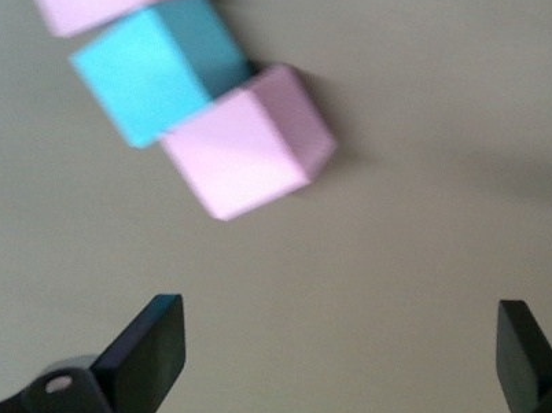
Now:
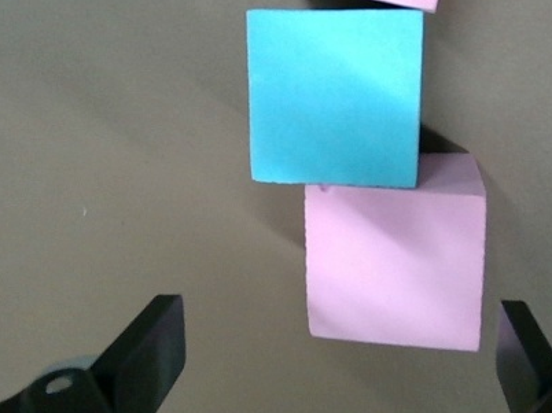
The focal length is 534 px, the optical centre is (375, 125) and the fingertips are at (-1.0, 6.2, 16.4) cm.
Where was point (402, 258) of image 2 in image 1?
[232, 150]
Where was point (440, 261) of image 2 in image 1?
[248, 139]
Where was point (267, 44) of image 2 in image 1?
[90, 70]
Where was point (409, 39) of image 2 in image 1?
[152, 25]
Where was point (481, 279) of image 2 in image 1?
[273, 134]
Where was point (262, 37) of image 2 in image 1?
[86, 68]
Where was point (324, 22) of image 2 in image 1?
[108, 42]
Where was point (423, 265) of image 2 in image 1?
[244, 147]
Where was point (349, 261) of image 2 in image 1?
[212, 166]
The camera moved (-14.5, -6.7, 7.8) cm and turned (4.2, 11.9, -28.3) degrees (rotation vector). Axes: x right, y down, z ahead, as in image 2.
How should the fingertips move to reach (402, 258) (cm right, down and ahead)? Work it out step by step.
Match in image 1: (232, 150)
Lens distortion: small
Corrected for the turn = (232, 150) rotated by (-4.2, -11.9, 28.3) degrees = (104, 86)
Disparity in x = 104 - 402 = -298 px
Pixels from centre = 104 - 375 = -271 px
Depth = (focal length · move right - pixels from centre · move ahead) / disparity = (534 · (-14.5) - (-271) · 7.8) / (-298) = (-7743 - (-2113.8)) / (-298) = -5629.2 / (-298) = 18.9 cm
Right of the camera = (x - centre x) · depth / focal length = (402 - 375) · 18.9 / 534 = 1.0 cm
Down from the camera = (y - centre y) · depth / focal length = (258 - 125) · 18.9 / 534 = 4.7 cm
From the fingertips = (right, down, depth) - fingertips = (1.0, 4.7, 18.9) - (-1.0, 6.2, 16.4) = (2.0, -1.5, 2.5) cm
Between the fingers? no
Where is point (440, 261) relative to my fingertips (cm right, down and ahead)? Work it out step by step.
Match in image 1: (248, 139)
Lens distortion: small
Corrected for the turn = (248, 139) rotated by (-4.2, -11.9, 28.3) degrees = (127, 84)
Disparity in x = 127 - 440 = -313 px
Pixels from centre = 127 - 375 = -248 px
Depth = (focal length · move right - pixels from centre · move ahead) / disparity = (534 · (-14.5) - (-248) · 7.8) / (-313) = (-7743 - (-1934.4)) / (-313) = -5808.6 / (-313) = 18.6 cm
Right of the camera = (x - centre x) · depth / focal length = (440 - 375) · 18.6 / 534 = 2.3 cm
Down from the camera = (y - centre y) · depth / focal length = (261 - 125) · 18.6 / 534 = 4.7 cm
From the fingertips = (right, down, depth) - fingertips = (2.3, 4.7, 18.6) - (-1.0, 6.2, 16.4) = (3.3, -1.5, 2.2) cm
Between the fingers? no
